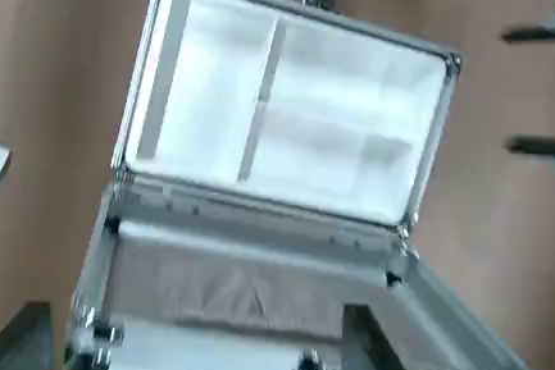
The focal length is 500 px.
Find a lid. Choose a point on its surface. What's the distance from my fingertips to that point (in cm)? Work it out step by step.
Where the fingertips would meet: pixel (200, 311), depth ≈ 15.6 cm
Lid: pixel (268, 97), depth ≈ 40.9 cm
Ahead = object depth - fingertip depth = 40.9 - 15.6 = 25.3 cm
Right of the fingertips ≈ 4.3 cm
Down from the fingertips ≈ -9.4 cm
Distance = sqrt(ahead^2 + right^2 + down^2) = sqrt(25.3^2 + 4.3^2 + (-9.4)^2) = 27.3 cm
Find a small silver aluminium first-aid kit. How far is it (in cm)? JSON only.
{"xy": [280, 136], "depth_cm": 41.6}
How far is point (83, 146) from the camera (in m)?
0.47
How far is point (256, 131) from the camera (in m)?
0.41
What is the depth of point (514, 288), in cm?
57.1
